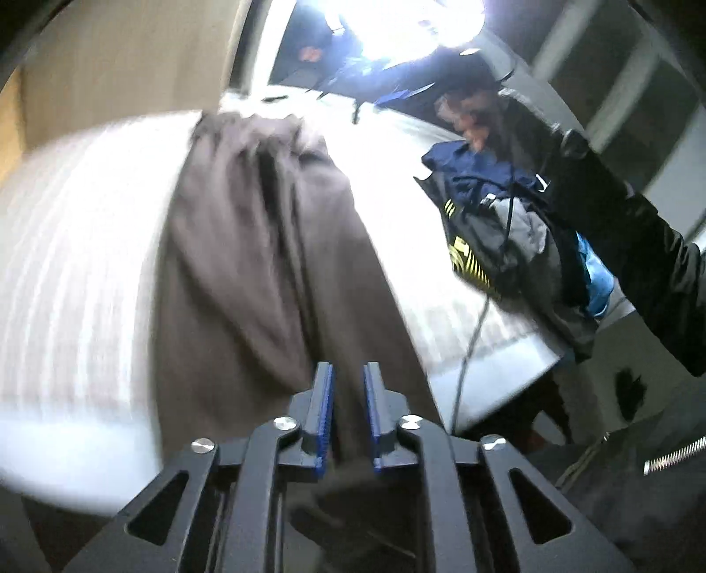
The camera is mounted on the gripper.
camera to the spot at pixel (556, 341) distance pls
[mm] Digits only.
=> 372
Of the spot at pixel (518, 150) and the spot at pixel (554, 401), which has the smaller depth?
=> spot at pixel (518, 150)
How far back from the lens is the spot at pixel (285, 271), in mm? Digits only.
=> 238
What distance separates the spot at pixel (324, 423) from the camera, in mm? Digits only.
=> 84
